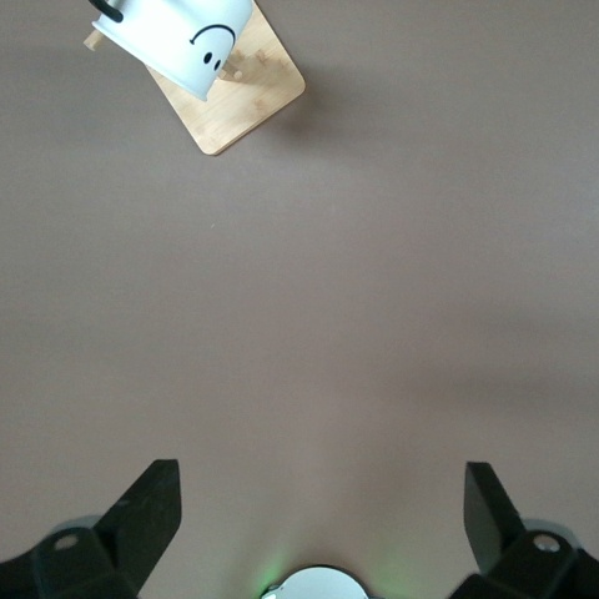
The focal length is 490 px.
(1) lateral offset of the cup from the gripper fingers? Give it in centimeters.
Solution: I'd say 11.4cm to the left.
(2) Tell me how much farther the gripper must advance to line up with the cup. Give it in centimeters.
Solution: Around 20.8cm to go.
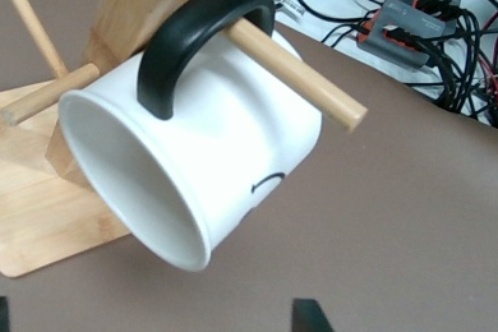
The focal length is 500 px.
(3) lateral offset of the cup located at (187, 133) from the gripper fingers? Give it in centimeters.
Solution: I'd say 1.2cm to the right.
(4) Tell me how much farther the gripper must advance to line up with the cup located at (187, 133). Give it in centimeters.
Solution: Around 3.0cm to go.
